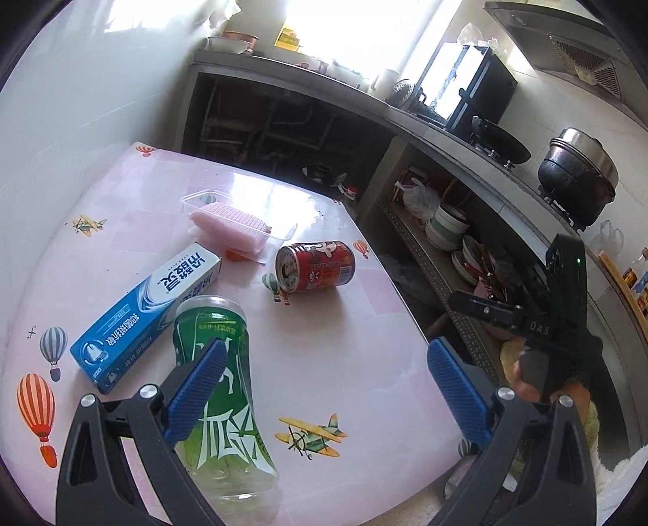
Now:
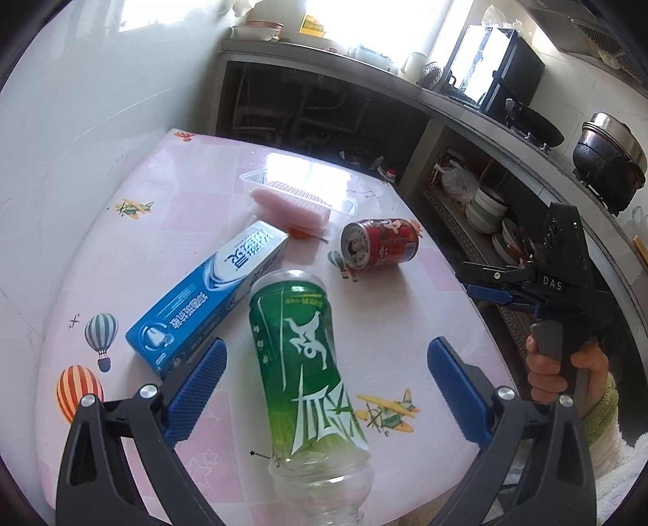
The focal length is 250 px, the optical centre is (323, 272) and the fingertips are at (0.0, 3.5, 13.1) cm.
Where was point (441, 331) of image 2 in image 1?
[378, 354]
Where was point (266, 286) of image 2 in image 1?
[185, 311]
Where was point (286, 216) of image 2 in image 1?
[222, 239]
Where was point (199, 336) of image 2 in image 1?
[132, 354]
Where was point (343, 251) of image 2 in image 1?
[278, 274]
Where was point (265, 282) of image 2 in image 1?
[186, 306]
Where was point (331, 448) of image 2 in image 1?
[231, 467]
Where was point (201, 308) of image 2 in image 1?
[132, 328]
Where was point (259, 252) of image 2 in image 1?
[191, 275]
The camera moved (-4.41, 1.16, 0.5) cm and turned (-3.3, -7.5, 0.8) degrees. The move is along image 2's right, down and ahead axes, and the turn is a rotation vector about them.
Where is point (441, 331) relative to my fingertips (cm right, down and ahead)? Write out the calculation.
Match in image 1: (378, 354)
Lens distortion: too large to triangulate
Depth ~ 29.8 cm
Right of the camera ~ 15.6 cm
Down from the camera ~ 7.8 cm
Offset = (right, down, depth) - fingertips = (15.6, 7.8, 29.8) - (0.0, 3.5, 13.1) = (15.6, 4.3, 16.7) cm
If I closed now, would that point be between the fingertips? no
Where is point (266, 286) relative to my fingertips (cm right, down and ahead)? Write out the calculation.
Match in image 1: (185, 311)
Lens distortion: too large to triangulate
Depth ~ 19.5 cm
Right of the camera ~ -4.6 cm
Down from the camera ~ 1.1 cm
Offset = (right, down, depth) - fingertips = (-4.6, 1.1, 19.5) - (0.0, 3.5, 13.1) = (-4.6, -2.4, 6.4) cm
If I closed now, would that point be between the fingertips? no
